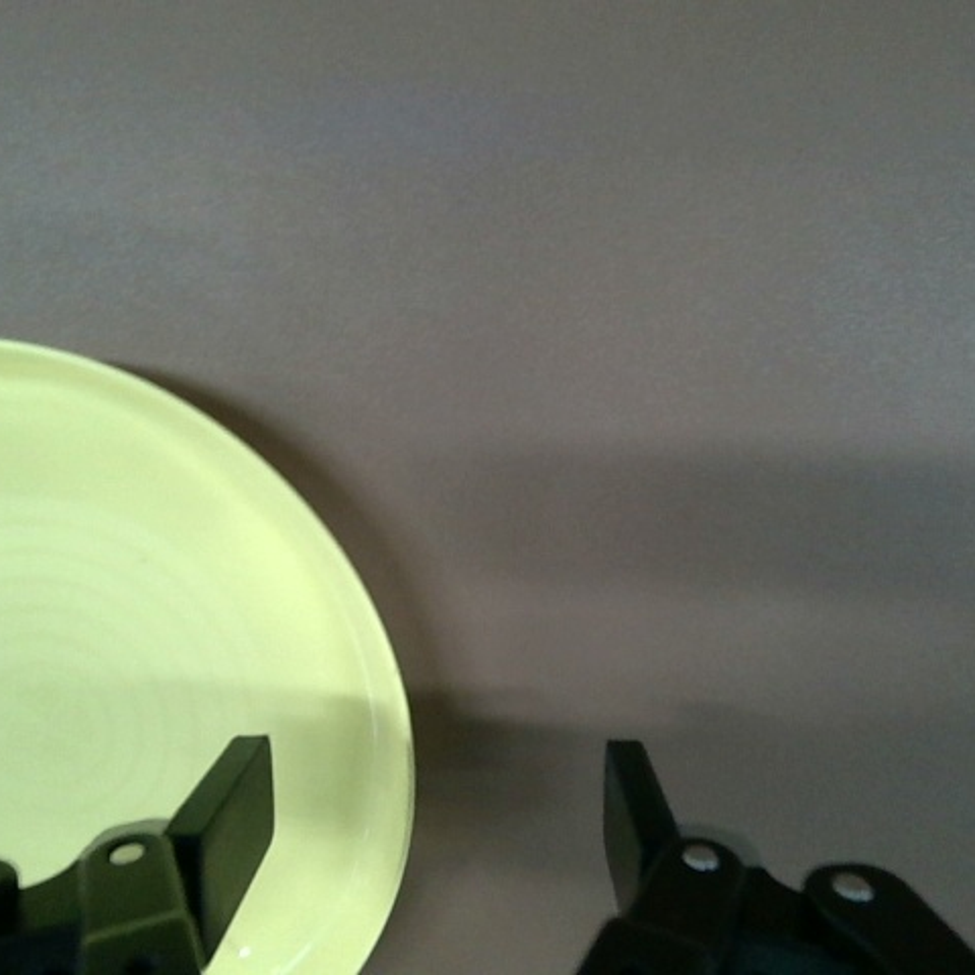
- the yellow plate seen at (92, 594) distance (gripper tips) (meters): 0.09
